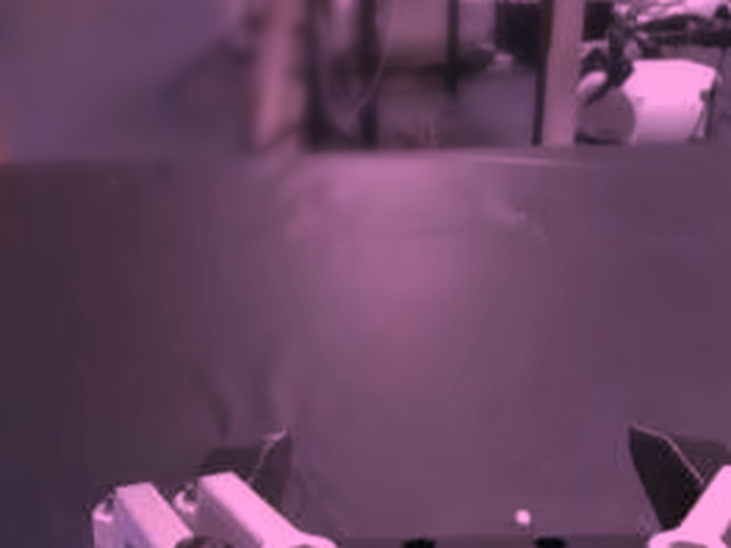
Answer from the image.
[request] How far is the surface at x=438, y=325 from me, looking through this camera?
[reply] 482mm
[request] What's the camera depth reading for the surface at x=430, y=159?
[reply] 679mm
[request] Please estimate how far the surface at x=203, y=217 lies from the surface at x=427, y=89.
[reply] 3133mm
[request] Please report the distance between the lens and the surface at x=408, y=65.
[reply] 3778mm
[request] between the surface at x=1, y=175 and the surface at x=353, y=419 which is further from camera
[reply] the surface at x=1, y=175
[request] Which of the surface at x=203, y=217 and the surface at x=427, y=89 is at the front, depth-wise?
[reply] the surface at x=203, y=217
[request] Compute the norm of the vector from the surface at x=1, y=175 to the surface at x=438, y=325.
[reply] 355mm
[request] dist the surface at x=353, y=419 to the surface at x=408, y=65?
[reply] 3499mm
